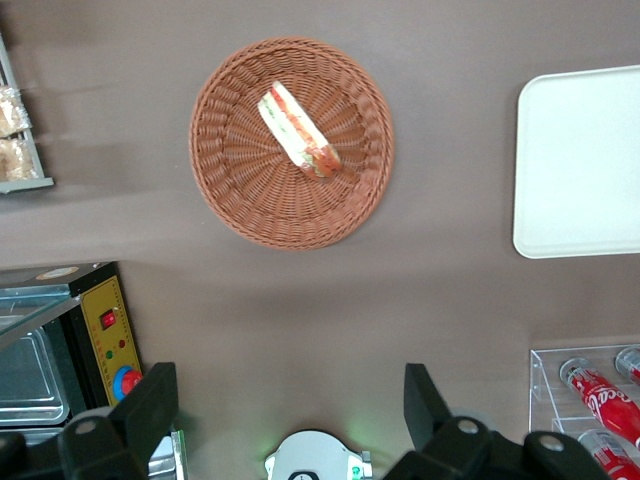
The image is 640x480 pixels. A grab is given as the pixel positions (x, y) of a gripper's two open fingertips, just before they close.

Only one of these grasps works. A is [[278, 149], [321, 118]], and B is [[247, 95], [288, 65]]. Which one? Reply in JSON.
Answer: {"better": "A", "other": "misses"}

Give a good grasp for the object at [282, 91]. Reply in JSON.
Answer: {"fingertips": [[277, 148], [316, 114]]}

